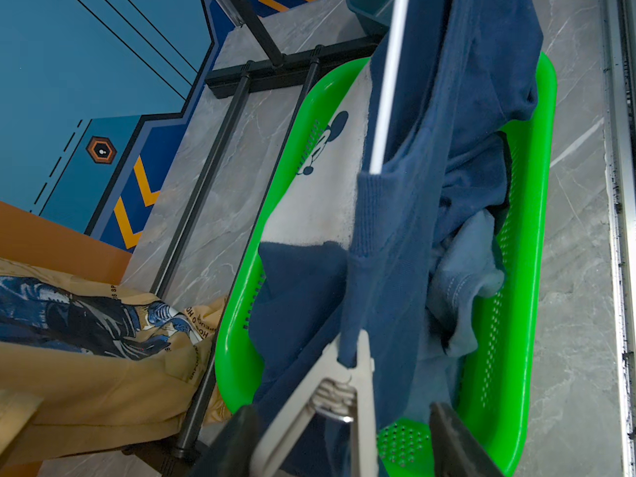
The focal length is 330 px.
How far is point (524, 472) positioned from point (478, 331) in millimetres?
111

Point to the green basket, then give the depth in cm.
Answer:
[527,252], 22.1 cm

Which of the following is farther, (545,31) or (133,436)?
(545,31)

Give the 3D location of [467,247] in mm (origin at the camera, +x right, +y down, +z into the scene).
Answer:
(118, 7, 246)

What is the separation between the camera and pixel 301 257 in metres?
0.255

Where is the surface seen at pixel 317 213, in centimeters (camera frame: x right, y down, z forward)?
(0.0, -1.9, 26.0)

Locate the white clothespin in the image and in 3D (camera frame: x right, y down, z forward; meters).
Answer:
[335,393], at (0.005, 0.041, 0.093)

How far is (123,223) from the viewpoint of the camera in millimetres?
640

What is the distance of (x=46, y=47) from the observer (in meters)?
0.538

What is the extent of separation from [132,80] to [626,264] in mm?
786

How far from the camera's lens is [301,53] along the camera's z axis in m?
0.555

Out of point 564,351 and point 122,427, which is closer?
point 564,351

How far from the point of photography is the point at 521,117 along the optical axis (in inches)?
10.60

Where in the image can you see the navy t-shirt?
(395, 252)

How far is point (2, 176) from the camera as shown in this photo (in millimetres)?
503

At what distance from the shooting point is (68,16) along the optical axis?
559mm

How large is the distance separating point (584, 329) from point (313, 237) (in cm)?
24.7

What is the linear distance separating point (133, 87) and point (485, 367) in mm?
718

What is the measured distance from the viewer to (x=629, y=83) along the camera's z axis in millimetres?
323

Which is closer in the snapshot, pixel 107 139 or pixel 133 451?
pixel 133 451
